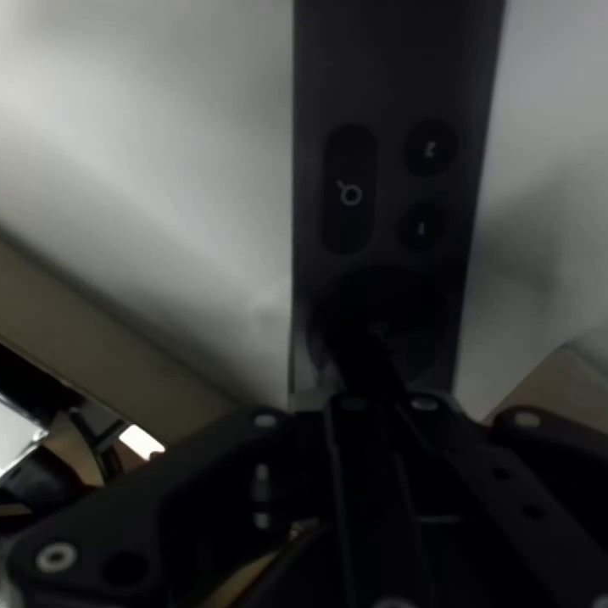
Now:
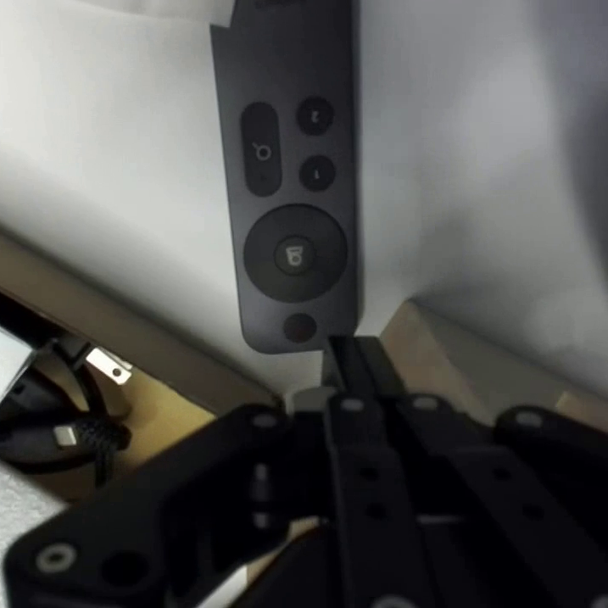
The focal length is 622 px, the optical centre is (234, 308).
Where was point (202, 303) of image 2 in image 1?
[272, 358]
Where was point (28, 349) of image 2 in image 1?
[33, 423]
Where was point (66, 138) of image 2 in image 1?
[112, 114]
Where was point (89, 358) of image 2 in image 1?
[122, 439]
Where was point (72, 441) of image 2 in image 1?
hidden
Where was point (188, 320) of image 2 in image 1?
[250, 378]
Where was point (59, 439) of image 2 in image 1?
hidden
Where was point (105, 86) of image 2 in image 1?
[181, 42]
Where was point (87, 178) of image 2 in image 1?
[136, 175]
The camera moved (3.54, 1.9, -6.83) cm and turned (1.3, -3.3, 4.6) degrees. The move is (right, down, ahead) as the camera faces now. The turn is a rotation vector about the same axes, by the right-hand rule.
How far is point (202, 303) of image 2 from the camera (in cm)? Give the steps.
In image 1: (272, 358)
Lens distortion: small
With the camera's turn undone = (272, 358) rotated by (-1.3, 3.3, -4.6) degrees = (313, 368)
Parallax in x = 313 - 202 = 111 px
Pixels from centre = 313 - 234 = 79 px
Depth = (focal length × move right - pixels from centre × move ahead) / parallax = (622 × 3.54 - 79 × (-6.83)) / 111 = (2201.88 - (-539.57)) / 111 = 2741.45 / 111 = 24.7 cm
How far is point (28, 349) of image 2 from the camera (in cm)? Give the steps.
In image 1: (33, 423)
Lens distortion: small
With the camera's turn undone = (33, 423) rotated by (-1.3, 3.3, -4.6) degrees = (81, 450)
Parallax in y = 450 - 349 = 101 px
Pixels from centre = 450 - 308 = 142 px
Depth = (focal length × move down - pixels from centre × move ahead) / parallax = (622 × 1.9 - 142 × (-6.83)) / 101 = (1181.8 - (-969.86)) / 101 = 2151.66 / 101 = 21.3 cm
